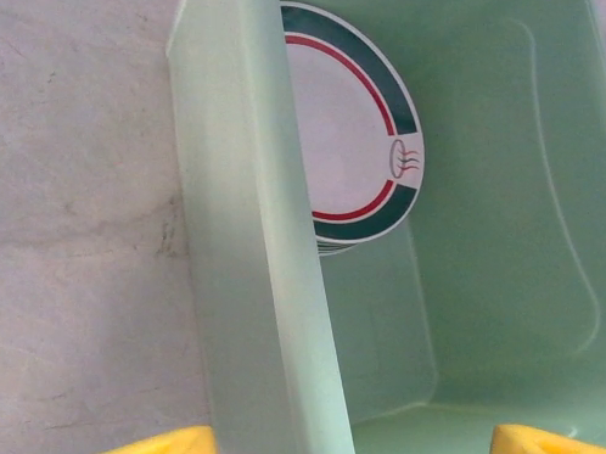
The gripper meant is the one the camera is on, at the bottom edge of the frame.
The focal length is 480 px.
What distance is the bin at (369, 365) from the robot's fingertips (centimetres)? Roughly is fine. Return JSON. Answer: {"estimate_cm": 29}
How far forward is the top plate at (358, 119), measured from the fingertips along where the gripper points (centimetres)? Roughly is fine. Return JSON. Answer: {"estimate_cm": 33}
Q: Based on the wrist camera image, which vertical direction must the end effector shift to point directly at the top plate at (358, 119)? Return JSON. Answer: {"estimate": "up"}
